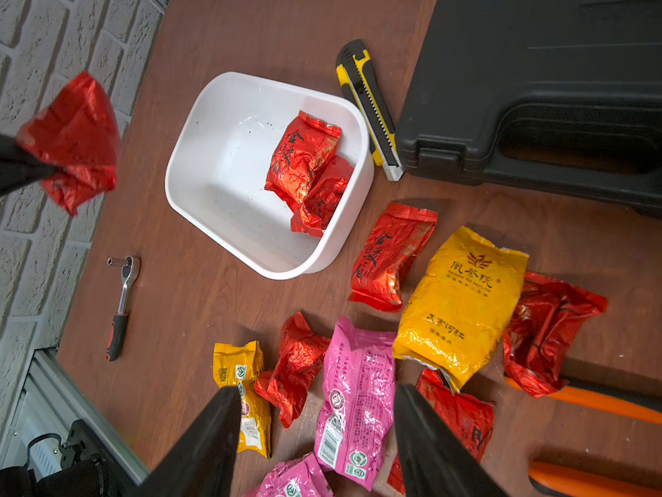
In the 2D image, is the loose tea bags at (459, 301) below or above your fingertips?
above

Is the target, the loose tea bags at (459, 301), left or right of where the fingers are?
right

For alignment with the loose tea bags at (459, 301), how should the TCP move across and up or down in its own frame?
right 10.2 centimetres; down 3.8 centimetres

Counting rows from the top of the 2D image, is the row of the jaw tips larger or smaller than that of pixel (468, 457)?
smaller

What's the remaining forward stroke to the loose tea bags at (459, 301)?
10.4 centimetres

